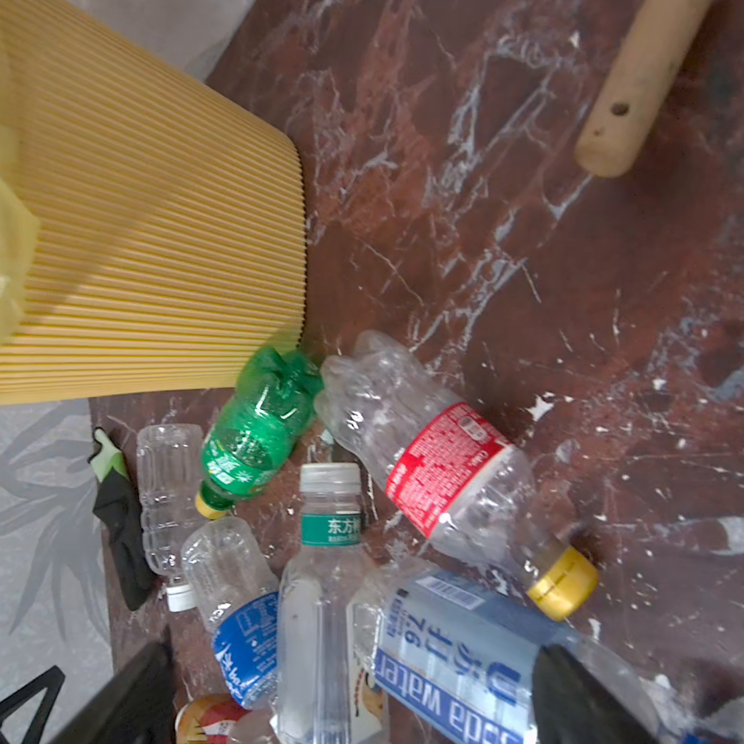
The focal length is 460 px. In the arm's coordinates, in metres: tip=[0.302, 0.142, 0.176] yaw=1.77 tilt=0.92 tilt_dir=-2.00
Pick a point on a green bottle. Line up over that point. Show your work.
Green bottle: at (265, 418)
Going straight down, the gripper lands at: (610, 522)
Offset right in the picture ≈ -0.196 m
Offset up in the picture ≈ 0.044 m
Picture right, in the arm's axes = (cos(yaw), sin(yaw)) = (cos(1.77), sin(1.77)) = (-0.198, 0.980)
Picture up, in the arm's axes = (-sin(yaw), cos(yaw)) = (-0.980, -0.198)
Move = offset right * picture right + offset up * picture up = -0.196 * (-0.198, 0.980) + 0.044 * (-0.980, -0.198) = (-0.004, -0.201) m
New position = tip + move = (0.302, 0.142) + (-0.004, -0.201) = (0.298, -0.059) m
Length of the move = sqrt((-0.004)^2 + (-0.201)^2) = 0.201 m
Lined up before the move (within 0.02 m)? 0.201 >= 0.02, so no
